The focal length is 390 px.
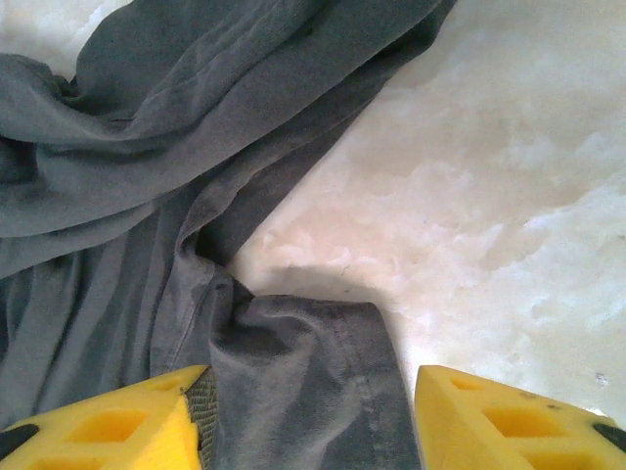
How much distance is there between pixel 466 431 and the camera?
0.214 feet

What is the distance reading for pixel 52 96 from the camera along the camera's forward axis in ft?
0.66

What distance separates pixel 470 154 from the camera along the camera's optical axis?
16.8 cm

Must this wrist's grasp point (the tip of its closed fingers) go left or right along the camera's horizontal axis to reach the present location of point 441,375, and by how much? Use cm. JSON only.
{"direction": "right", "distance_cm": 2.7}

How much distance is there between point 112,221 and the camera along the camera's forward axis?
21.3 centimetres

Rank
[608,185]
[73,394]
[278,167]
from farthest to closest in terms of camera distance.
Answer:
[73,394]
[278,167]
[608,185]

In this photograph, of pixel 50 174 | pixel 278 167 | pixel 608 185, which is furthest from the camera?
pixel 50 174

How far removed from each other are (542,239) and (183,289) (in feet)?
0.55

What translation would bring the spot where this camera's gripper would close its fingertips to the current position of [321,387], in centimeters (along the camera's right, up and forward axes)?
(0.3, -3.6, 9.1)

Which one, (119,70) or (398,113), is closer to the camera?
(398,113)

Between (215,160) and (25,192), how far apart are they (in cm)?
12.1

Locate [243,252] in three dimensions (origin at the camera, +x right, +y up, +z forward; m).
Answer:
(-0.037, -0.007, 0.206)

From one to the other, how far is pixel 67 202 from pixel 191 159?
0.08 metres

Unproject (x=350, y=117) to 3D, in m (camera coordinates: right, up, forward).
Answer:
(0.018, 0.056, 0.179)

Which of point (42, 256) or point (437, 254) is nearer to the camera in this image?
point (437, 254)

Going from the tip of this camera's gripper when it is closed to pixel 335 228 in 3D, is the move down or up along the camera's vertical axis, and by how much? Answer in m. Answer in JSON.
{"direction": "up", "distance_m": 0.040}

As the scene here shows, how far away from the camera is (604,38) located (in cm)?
14.9

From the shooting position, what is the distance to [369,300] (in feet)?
0.61

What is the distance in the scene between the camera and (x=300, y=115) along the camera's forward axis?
0.579 ft

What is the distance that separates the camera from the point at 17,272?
23.3 cm

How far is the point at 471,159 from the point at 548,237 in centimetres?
4.6

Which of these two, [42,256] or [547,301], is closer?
[547,301]

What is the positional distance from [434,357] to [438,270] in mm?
41

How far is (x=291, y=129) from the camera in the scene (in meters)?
0.18

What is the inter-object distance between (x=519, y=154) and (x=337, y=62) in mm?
86

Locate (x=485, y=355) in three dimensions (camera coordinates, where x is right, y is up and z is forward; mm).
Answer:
(78, -53, 172)

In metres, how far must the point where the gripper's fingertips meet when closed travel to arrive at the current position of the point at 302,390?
0.10
